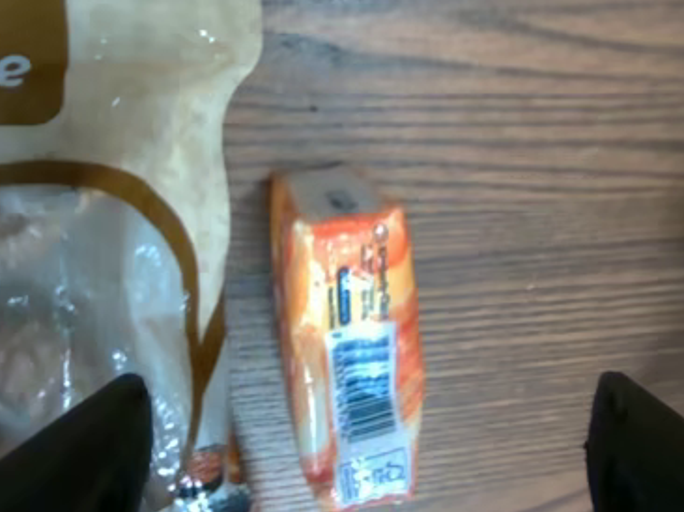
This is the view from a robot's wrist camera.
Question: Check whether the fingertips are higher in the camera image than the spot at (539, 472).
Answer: yes

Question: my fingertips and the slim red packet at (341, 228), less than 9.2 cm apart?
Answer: yes

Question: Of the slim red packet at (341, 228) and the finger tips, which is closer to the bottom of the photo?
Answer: the finger tips

